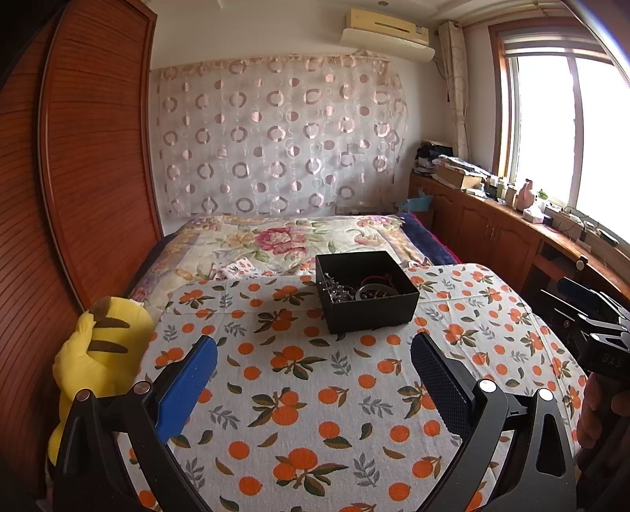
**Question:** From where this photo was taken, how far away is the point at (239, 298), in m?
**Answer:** 0.389 metres

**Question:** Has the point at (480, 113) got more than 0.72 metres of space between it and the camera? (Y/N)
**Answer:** Y

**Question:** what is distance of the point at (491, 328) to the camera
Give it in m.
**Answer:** 0.314 metres

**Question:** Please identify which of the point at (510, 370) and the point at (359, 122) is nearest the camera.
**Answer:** The point at (510, 370)

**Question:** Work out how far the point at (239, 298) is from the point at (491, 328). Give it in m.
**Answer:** 0.427 metres

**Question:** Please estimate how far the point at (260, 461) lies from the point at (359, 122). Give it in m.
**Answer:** 2.276 metres

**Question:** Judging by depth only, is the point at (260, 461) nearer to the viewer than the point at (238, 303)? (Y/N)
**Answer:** Y

